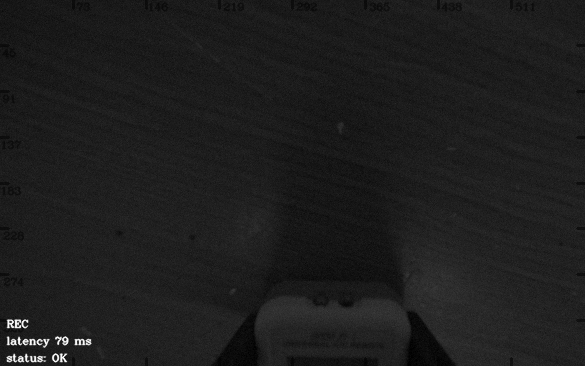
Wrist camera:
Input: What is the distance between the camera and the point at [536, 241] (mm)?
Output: 79 millimetres
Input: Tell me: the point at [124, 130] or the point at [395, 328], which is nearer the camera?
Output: the point at [395, 328]
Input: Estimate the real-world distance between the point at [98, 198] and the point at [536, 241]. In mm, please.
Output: 158 millimetres
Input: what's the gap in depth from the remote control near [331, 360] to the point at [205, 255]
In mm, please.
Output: 29 millimetres
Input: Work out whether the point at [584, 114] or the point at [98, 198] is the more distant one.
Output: the point at [98, 198]
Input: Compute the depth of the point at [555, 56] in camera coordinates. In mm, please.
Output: 64 millimetres
